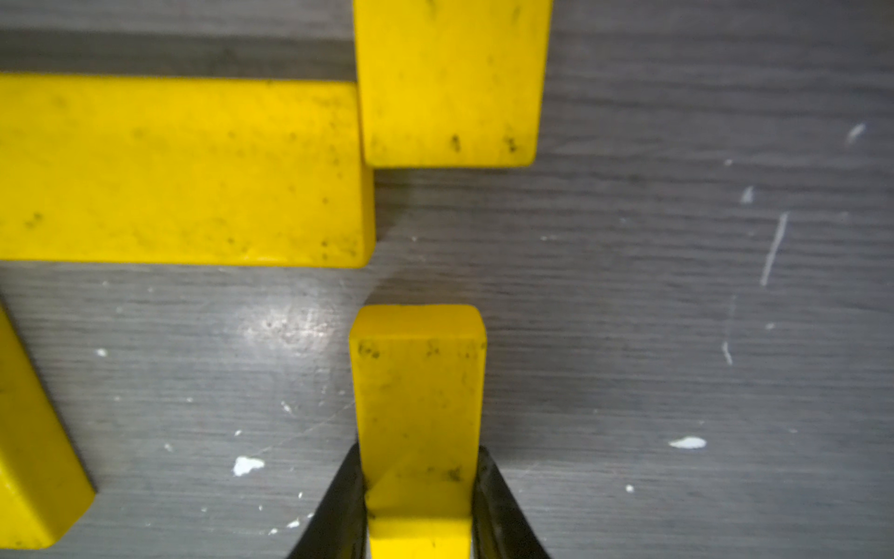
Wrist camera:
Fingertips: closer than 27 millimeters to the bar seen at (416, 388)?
Nope
